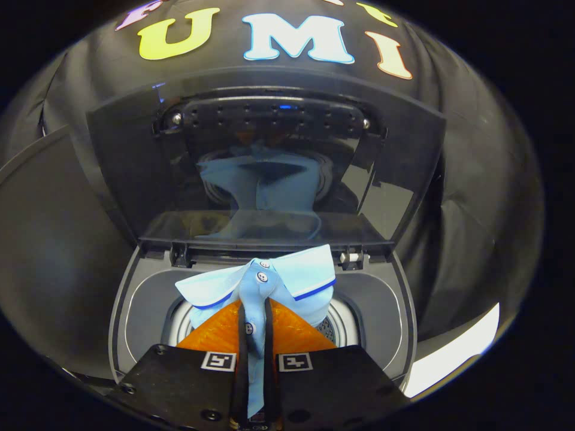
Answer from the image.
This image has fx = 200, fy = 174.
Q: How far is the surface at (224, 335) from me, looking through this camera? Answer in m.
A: around 0.078 m
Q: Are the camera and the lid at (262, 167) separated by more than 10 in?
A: no
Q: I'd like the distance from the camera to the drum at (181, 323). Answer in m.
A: around 0.209 m
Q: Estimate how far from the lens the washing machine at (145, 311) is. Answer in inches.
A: around 6.9 in
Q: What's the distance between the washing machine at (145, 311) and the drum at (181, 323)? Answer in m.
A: around 0.059 m
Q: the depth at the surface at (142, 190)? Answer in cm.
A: around 16.8 cm
